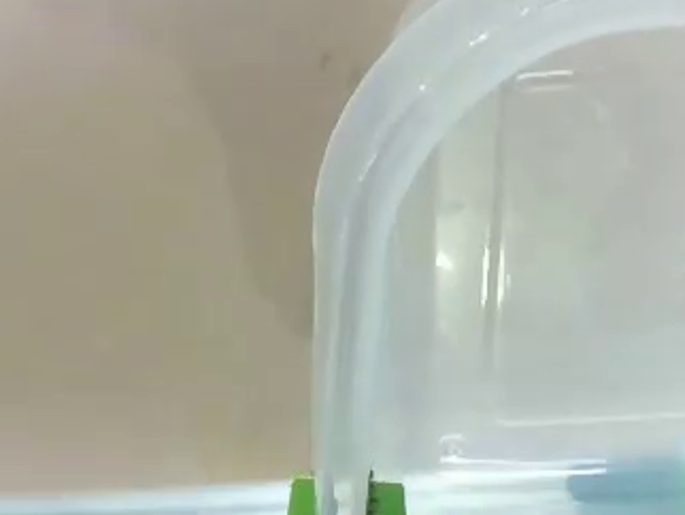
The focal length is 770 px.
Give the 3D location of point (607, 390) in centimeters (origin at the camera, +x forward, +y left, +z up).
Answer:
(23.5, -8.5, -4.1)

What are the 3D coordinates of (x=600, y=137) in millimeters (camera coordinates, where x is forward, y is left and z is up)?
(198, -69, 33)

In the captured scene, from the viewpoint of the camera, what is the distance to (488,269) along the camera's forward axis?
8.40 inches

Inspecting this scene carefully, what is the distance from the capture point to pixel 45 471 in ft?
0.868

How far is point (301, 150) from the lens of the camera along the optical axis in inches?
8.16

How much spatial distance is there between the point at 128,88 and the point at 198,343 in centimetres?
8.5

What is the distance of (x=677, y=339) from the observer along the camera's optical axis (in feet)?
0.751

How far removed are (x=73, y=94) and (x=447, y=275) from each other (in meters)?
0.113

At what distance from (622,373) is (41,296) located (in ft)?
0.603

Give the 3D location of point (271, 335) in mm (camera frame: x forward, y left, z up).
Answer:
(238, 22, -24)

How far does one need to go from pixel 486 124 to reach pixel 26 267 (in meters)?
0.139

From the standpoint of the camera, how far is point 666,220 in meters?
0.211

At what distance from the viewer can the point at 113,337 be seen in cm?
23.5

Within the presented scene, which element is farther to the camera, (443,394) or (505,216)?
(443,394)

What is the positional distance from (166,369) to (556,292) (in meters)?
0.124

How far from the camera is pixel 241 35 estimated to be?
0.622 feet

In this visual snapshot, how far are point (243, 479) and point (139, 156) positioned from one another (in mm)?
129

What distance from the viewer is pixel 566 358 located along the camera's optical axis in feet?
0.752

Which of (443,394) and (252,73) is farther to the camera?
(443,394)

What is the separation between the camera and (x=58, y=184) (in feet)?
0.678
